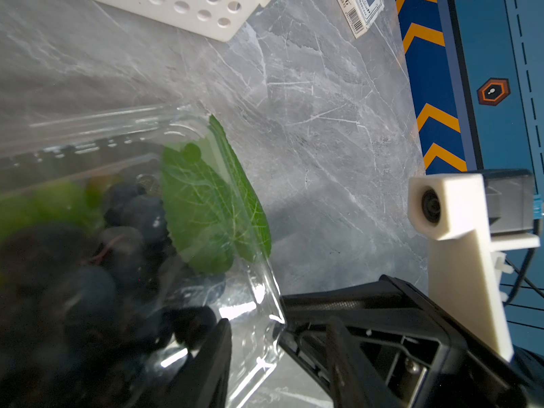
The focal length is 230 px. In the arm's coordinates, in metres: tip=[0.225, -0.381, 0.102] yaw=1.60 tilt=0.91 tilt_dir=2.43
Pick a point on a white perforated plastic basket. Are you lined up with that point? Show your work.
White perforated plastic basket: at (214, 19)
Where the gripper would land if lowered vertically: (201, 294)
Gap right in the picture ≈ -0.010 m (measured parallel to the ground, though from here the point appears right of the landing spot)
Gap up in the picture ≈ 0.176 m
Picture right, in the arm's axes = (cos(yaw), sin(yaw)) = (cos(1.60), sin(1.60)) = (-0.029, 1.000)
Picture up, in the arm's axes = (-sin(yaw), cos(yaw)) = (-1.000, -0.029)
Move = gap right × picture right + gap up × picture up = -0.010 × (-0.029, 1.000) + 0.176 × (-1.000, -0.029) = (-0.176, -0.015) m
Target = tip + move = (0.225, -0.381) + (-0.176, -0.015) = (0.049, -0.396) m
Distance to move = √((-0.176)² + (-0.015)²) = 0.177 m
Lined up (within 0.02 m)? 0.177 ≥ 0.02, so no
